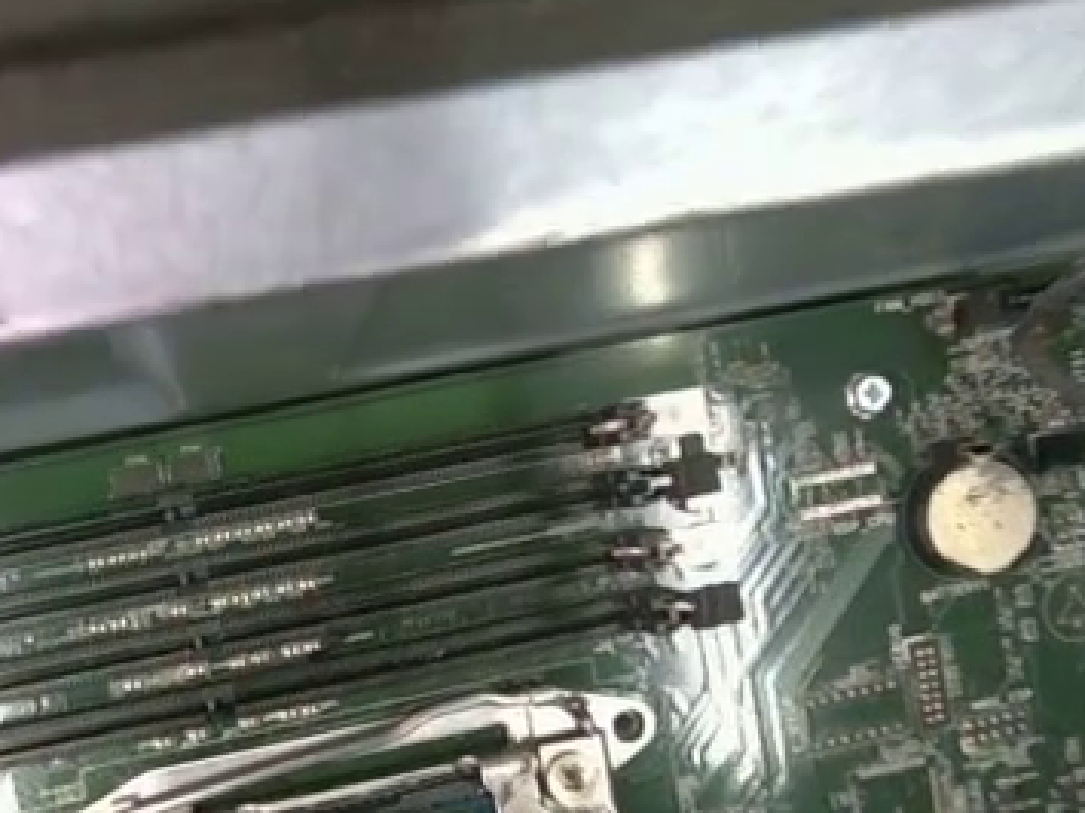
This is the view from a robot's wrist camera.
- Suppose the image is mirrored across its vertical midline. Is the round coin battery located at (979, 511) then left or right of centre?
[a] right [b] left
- b
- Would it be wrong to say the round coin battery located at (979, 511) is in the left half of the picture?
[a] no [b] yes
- b
